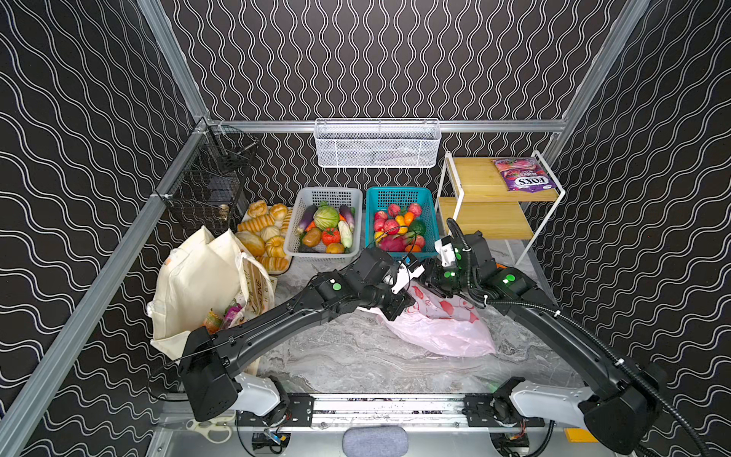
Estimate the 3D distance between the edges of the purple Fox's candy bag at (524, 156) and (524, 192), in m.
0.140
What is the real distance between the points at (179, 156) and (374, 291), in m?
0.692
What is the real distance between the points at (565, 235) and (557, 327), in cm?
63.5
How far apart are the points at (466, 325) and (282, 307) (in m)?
0.473
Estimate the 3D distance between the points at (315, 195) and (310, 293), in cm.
74.0
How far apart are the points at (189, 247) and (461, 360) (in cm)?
83.5
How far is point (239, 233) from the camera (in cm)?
107.7
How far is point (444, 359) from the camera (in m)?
0.851
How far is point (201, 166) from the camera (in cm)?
95.4
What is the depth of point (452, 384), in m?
0.804
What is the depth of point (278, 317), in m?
0.467
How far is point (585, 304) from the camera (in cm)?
87.2
